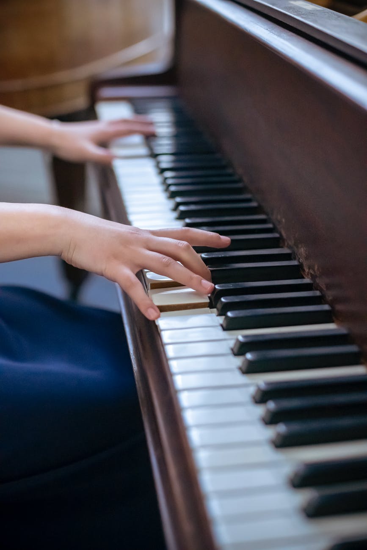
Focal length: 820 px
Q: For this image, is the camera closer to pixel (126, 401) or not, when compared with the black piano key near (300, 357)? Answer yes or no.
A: no
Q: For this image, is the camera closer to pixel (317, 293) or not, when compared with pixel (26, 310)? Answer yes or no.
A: yes
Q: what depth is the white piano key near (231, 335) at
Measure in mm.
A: 625
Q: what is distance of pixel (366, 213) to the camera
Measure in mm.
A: 603
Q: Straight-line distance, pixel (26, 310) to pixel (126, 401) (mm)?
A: 153
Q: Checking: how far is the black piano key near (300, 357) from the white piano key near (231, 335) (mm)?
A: 60
